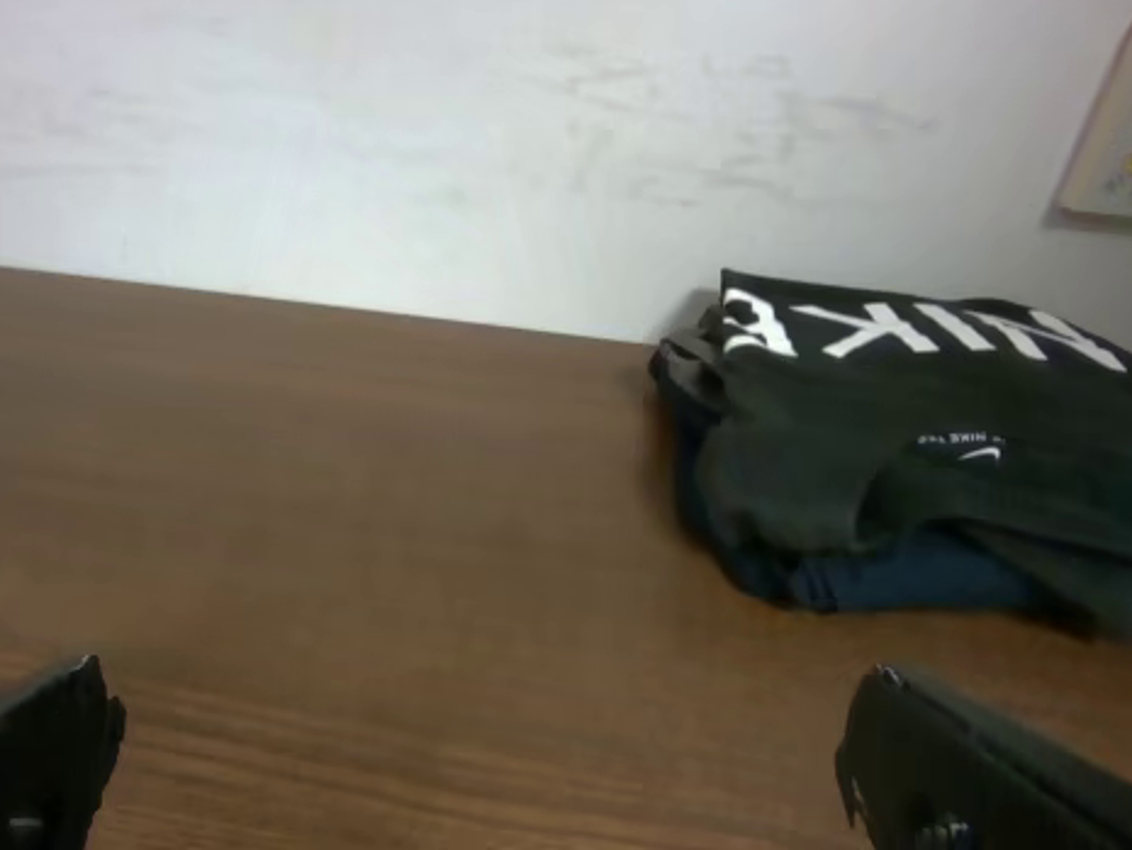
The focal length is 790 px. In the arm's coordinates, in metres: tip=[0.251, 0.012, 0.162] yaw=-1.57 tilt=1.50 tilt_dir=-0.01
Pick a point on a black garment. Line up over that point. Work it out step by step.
Black garment: at (928, 412)
Going straight down, the gripper lands: below the picture
Offset right in the picture ≈ 0.230 m
Offset up in the picture ≈ 0.279 m
Picture right, in the arm's axes = (cos(yaw), sin(yaw)) = (cos(-1.57), sin(-1.57)) = (0.001, -1.000)
Picture up, in the arm's axes = (-sin(yaw), cos(yaw)) = (1.000, 0.001)
Move = offset right × picture right + offset up × picture up = 0.230 × (0.001, -1.000) + 0.279 × (1.000, 0.001) = (0.279, -0.230) m
Goal = tip + move = (0.251, 0.012) + (0.279, -0.230) = (0.530, -0.218) m
Length of the move = √(0.279² + (-0.230)²) = 0.362 m
Lined up before moving (within 0.02 m)? 0.362 ≥ 0.02, so no
